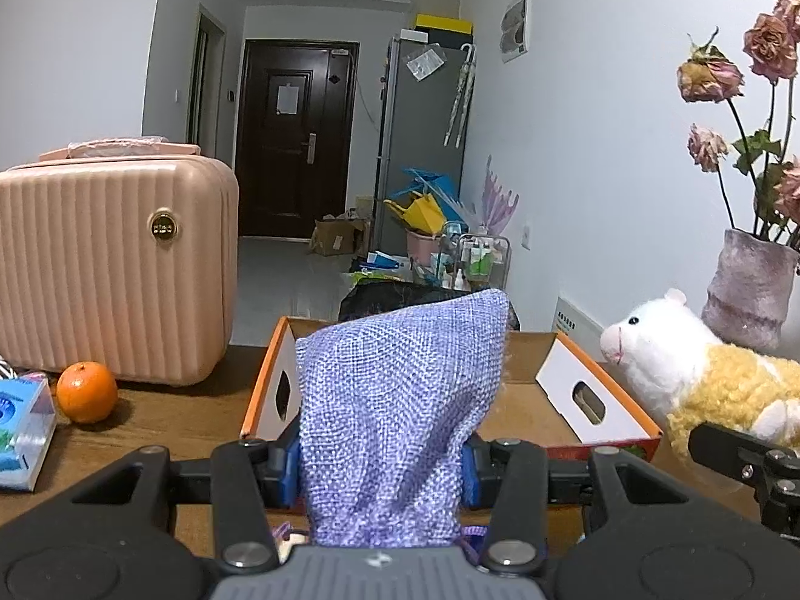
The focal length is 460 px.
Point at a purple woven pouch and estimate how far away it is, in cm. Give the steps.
Location: (399, 388)
Endpoints: (300, 424), (483, 417)
Span in pixels = sqrt((483 - 300)^2 + (424 - 417)^2) = 183 px
Physical span ≈ 5.3 cm
Distance from the camera = focal length * physical span / span in pixels = 460 * 5.3 / 183 = 13.3 cm
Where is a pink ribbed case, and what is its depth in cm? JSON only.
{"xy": [109, 259], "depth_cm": 38.0}
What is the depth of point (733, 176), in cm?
70.8
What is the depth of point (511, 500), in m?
0.079
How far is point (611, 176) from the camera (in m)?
1.215
